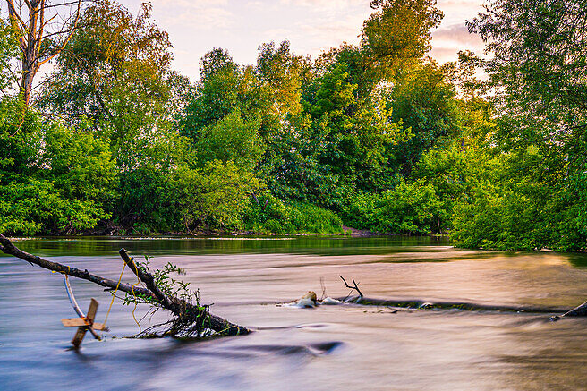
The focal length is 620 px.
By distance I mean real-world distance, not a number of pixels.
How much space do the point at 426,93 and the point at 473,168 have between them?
803 inches

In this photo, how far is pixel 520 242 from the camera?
594 inches

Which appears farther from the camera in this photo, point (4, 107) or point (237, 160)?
point (237, 160)

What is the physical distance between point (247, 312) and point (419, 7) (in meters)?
40.3

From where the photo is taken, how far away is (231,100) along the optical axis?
3364 centimetres

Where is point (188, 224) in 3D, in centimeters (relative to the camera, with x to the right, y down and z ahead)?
(-465, 127, 2737)

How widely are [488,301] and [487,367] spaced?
2.86 meters

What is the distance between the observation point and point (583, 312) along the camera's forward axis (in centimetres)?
528

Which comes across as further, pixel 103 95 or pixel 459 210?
pixel 103 95

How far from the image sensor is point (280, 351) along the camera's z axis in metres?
4.36

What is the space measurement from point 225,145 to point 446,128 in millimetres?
18455

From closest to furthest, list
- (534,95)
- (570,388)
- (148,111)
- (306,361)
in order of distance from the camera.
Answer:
(570,388) → (306,361) → (534,95) → (148,111)

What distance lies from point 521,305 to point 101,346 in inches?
157

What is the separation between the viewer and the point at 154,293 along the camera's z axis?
14.9 feet

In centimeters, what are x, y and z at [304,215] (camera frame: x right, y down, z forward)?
(58, 104, 3246)

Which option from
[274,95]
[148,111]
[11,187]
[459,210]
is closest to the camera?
[459,210]

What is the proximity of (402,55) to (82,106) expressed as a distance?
70.8ft

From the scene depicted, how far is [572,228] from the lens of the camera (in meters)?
13.2

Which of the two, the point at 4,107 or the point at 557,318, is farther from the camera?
the point at 4,107

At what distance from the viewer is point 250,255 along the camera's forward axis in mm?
14802

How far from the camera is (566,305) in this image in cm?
606

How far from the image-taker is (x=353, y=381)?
11.6 ft

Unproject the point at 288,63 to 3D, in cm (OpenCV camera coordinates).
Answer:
(-31, -814, 3844)
